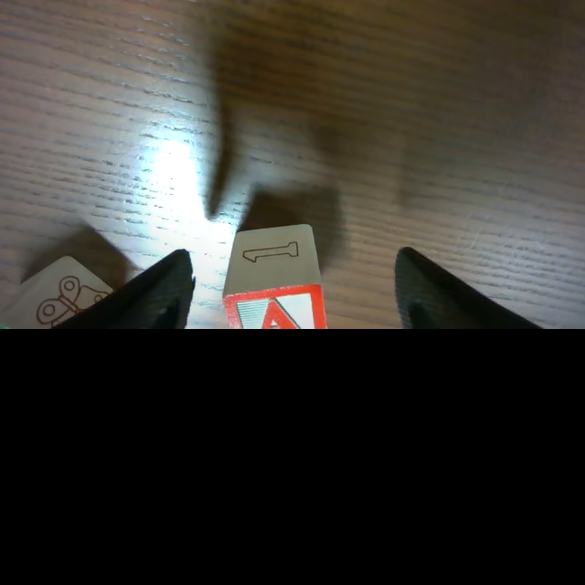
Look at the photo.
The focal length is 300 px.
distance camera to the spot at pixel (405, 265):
0.085 m
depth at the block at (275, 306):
0.088 m
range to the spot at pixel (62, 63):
0.086 m
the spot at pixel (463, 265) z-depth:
0.124 m
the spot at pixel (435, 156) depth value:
0.103 m
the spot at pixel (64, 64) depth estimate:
0.086 m
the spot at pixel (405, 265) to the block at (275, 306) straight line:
0.040 m
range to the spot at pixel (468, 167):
0.106 m
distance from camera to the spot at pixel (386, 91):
0.094 m
